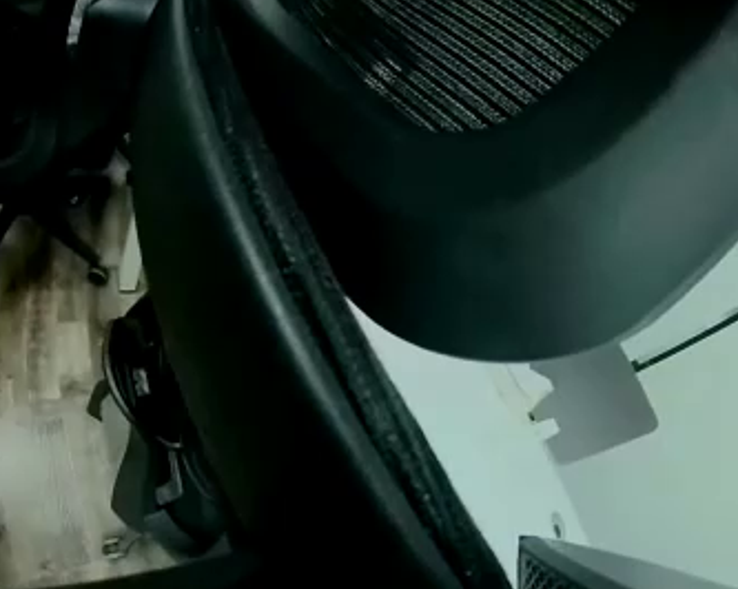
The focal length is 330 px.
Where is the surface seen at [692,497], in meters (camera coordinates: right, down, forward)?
(0.846, 0.492, 0.513)

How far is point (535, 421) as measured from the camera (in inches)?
23.98

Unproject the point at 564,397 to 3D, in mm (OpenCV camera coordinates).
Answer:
(386, 193, 569)

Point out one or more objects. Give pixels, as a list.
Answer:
- chair (548, 25)

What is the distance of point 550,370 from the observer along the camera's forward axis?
0.592 m

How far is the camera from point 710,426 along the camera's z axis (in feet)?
1.749

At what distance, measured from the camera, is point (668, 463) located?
58.5 centimetres

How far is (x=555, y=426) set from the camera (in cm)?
57.6

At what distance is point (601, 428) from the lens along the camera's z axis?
50.9 centimetres

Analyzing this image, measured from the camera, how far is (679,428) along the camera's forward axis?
0.590m

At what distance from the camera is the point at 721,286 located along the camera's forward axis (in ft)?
1.907

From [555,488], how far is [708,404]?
0.494 meters

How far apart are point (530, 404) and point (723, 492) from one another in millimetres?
645

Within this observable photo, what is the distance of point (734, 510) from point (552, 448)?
601 mm

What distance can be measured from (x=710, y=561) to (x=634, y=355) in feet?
2.123
